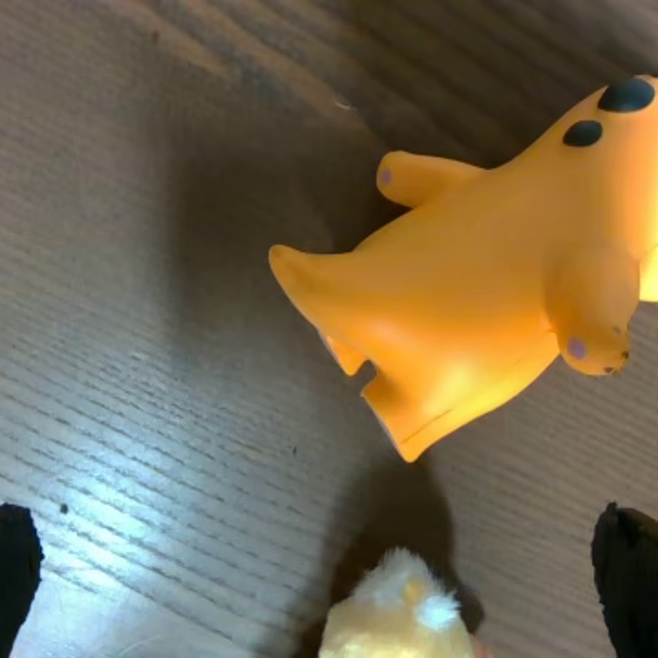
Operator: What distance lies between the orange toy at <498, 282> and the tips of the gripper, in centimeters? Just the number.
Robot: 8.8
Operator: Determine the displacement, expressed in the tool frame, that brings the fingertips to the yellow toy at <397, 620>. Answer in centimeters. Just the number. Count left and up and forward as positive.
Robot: (-2.6, -8.1, 4.7)
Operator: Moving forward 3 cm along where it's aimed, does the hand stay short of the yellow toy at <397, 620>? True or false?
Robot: true
